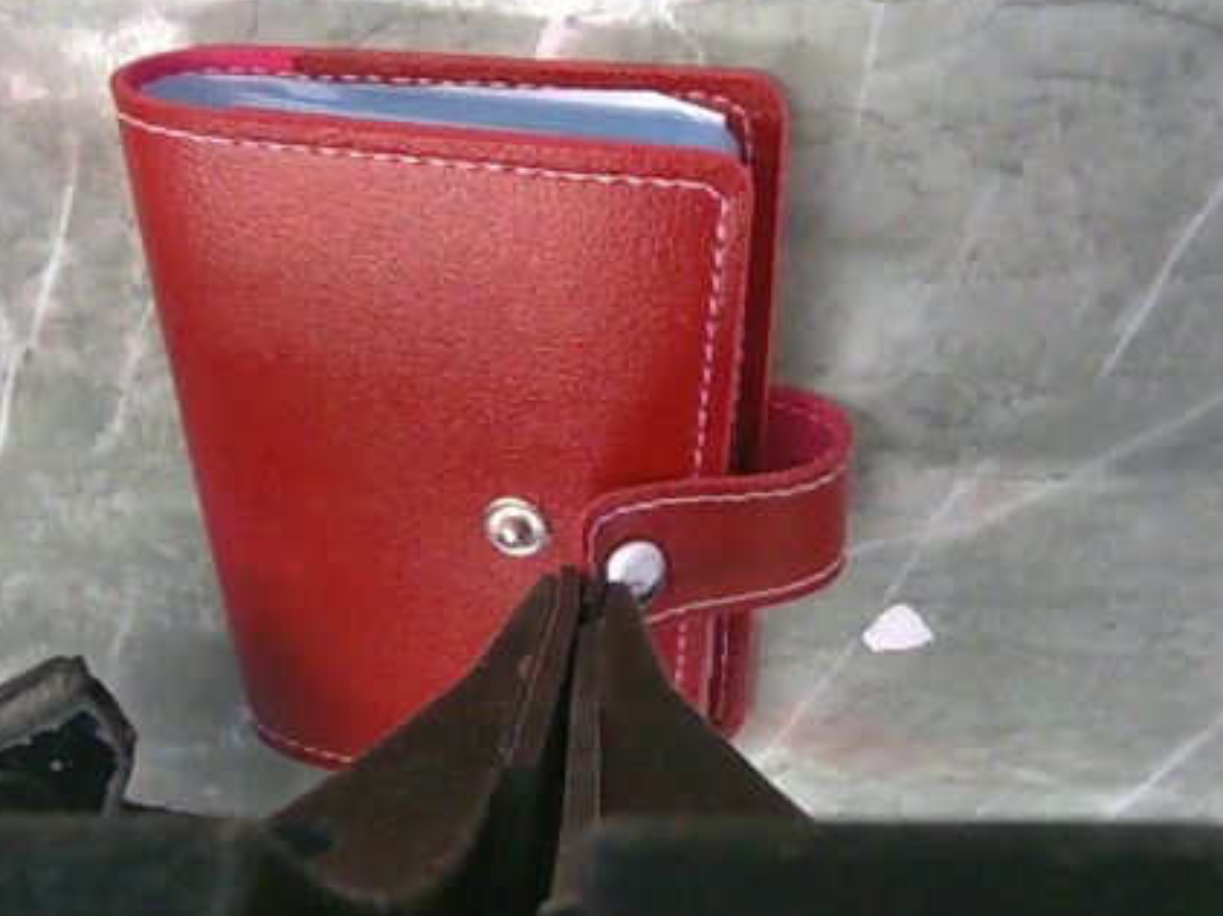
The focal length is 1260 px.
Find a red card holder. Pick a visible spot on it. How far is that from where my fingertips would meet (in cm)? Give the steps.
Where the fingertips would meet: at (580, 599), depth ≈ 14.9 cm
Red card holder: at (465, 302), depth ≈ 14.5 cm
Ahead = object depth - fingertip depth = 14.5 - 14.9 = -0.4 cm
Right of the fingertips ≈ -1.3 cm
Down from the fingertips ≈ -3.4 cm
Straight-line distance = √(ahead² + right² + down²) = √((-0.4)² + (-1.3)² + (-3.4)²) = 3.7 cm
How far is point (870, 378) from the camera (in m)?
0.161
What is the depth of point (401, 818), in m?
0.077
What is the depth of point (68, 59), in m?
0.156
